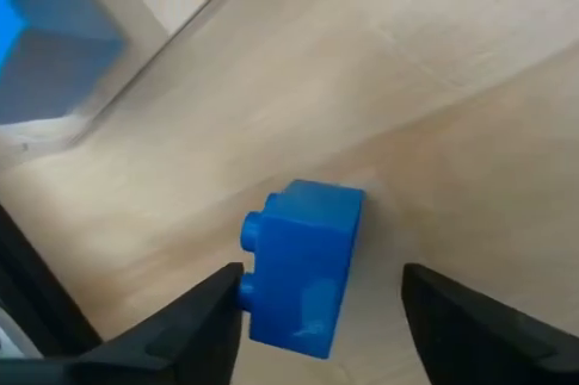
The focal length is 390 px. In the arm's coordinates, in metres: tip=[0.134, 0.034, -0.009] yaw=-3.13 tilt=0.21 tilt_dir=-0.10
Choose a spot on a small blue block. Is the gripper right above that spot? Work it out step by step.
Small blue block: pixel (307, 280)
Going straight down, the gripper lands at: (321, 285)
Offset right in the picture ≈ 0.000 m
Offset up in the picture ≈ 0.015 m
Picture right, in the arm's axes = (cos(yaw), sin(yaw)) = (cos(-3.13), sin(-3.13)) = (-1.000, -0.012)
Picture up, in the arm's axes = (-sin(yaw), cos(yaw)) = (0.012, -1.000)
Move = offset right × picture right + offset up × picture up = 0.000 × (-1.000, -0.012) + 0.015 × (0.012, -1.000) = (0.000, -0.015) m
New position = tip + move = (0.134, 0.034) + (0.000, -0.015) = (0.134, 0.019) m
Distance to move = √(0.000² + (-0.015)²) = 0.015 m
Lined up (within 0.02 m)? 0.015 < 0.02, so yes
